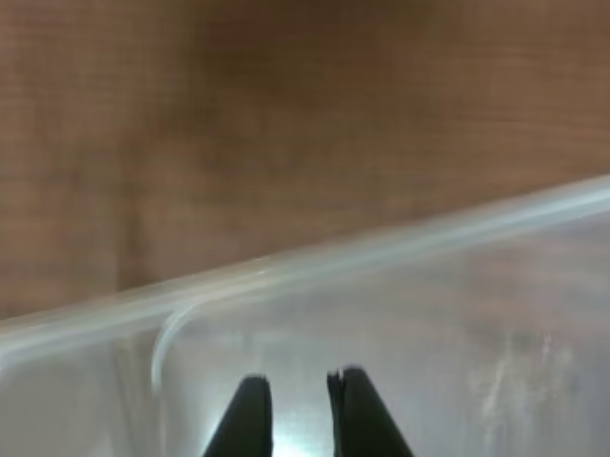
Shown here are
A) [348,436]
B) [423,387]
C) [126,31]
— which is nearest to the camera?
[348,436]

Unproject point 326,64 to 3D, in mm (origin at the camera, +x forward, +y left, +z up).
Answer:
(200, -8, 63)

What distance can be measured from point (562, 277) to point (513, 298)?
2.3cm

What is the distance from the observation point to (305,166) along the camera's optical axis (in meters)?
0.201

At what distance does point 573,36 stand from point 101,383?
0.230 meters

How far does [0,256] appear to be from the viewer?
0.192 metres

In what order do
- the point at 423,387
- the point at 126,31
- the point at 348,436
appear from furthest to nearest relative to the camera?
the point at 423,387 → the point at 126,31 → the point at 348,436

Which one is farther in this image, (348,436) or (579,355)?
(579,355)

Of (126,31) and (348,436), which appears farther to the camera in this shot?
(126,31)

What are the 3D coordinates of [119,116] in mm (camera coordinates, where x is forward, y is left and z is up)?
(193, 67, 41)

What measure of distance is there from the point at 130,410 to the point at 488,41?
19.9cm

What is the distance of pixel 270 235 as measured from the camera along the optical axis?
20.2cm

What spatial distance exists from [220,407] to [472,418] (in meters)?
0.102

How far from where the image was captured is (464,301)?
21.2 centimetres

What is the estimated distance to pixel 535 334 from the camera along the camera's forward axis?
0.216 m

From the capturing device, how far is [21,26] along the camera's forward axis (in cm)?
18.7

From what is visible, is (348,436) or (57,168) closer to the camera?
(348,436)

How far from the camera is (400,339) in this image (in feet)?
0.689

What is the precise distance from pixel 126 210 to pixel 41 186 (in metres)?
0.031

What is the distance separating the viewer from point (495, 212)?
0.692ft

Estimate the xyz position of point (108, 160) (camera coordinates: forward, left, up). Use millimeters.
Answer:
(194, 71, 25)

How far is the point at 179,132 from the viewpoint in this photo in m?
0.196

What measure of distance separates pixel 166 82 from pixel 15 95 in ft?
0.173
